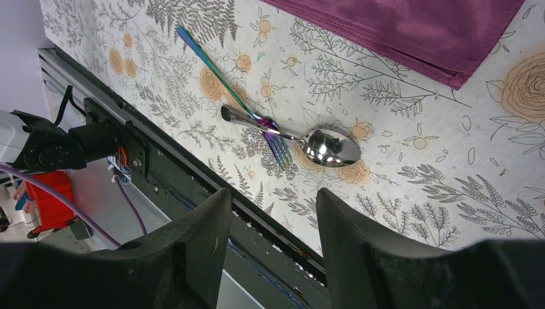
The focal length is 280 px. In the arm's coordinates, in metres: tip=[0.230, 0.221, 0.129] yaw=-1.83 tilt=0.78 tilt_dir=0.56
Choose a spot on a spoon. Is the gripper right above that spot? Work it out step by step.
Spoon: at (330, 149)
Where the gripper would land: (358, 135)
Gap right in the picture ≈ -0.022 m
Gap up in the picture ≈ -0.015 m
Picture right, in the arm's axes = (cos(yaw), sin(yaw)) = (cos(-1.83), sin(-1.83)) = (-0.256, -0.967)
Picture up, in the arm's axes = (-sin(yaw), cos(yaw)) = (0.967, -0.256)
Move = gap right × picture right + gap up × picture up = -0.022 × (-0.256, -0.967) + (-0.015) × (0.967, -0.256) = (-0.009, 0.025) m
Goal = tip + move = (0.230, 0.221) + (-0.009, 0.025) = (0.221, 0.246) m
Distance to move = √((-0.009)² + 0.025²) = 0.027 m
Lined up (within 0.02 m)? 0.027 ≥ 0.02, so no
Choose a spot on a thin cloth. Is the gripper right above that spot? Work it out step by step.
Thin cloth: at (437, 35)
Where the gripper would land: (358, 135)
Gap right in the picture ≈ 0.047 m
Gap up in the picture ≈ 0.079 m
Picture right, in the arm's axes = (cos(yaw), sin(yaw)) = (cos(-1.83), sin(-1.83)) = (-0.256, -0.967)
Picture up, in the arm's axes = (-sin(yaw), cos(yaw)) = (0.967, -0.256)
Move = gap right × picture right + gap up × picture up = 0.047 × (-0.256, -0.967) + 0.079 × (0.967, -0.256) = (0.064, -0.066) m
Goal = tip + move = (0.230, 0.221) + (0.064, -0.066) = (0.294, 0.155) m
Distance to move = √(0.064² + (-0.066)²) = 0.092 m
Lined up (within 0.02 m)? 0.092 ≥ 0.02, so no
